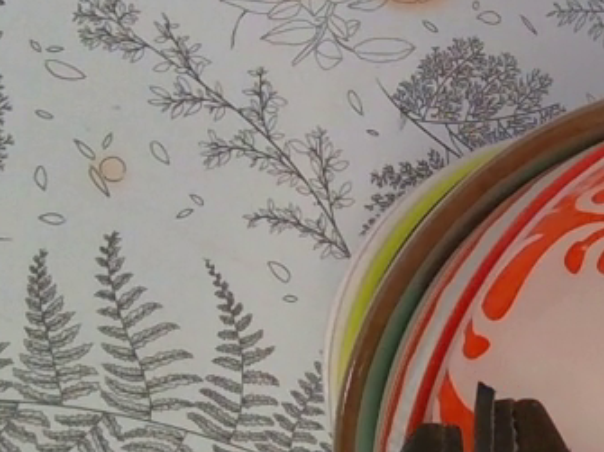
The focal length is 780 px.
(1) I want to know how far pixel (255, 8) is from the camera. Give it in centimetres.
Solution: approximately 25.0 cm
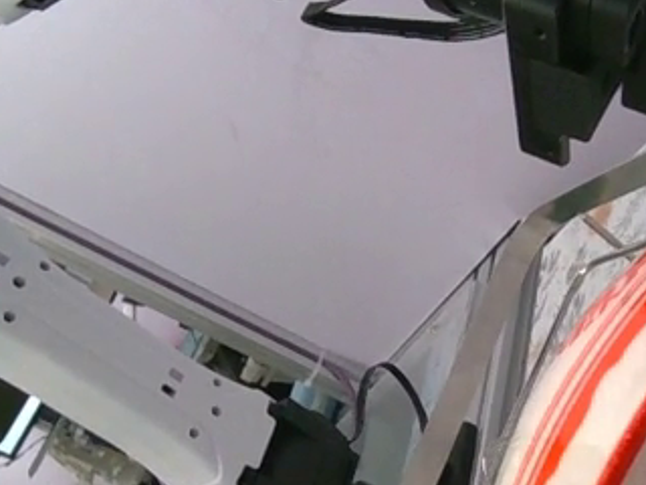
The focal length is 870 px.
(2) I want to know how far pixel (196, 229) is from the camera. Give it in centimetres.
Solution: approximately 87.3 cm
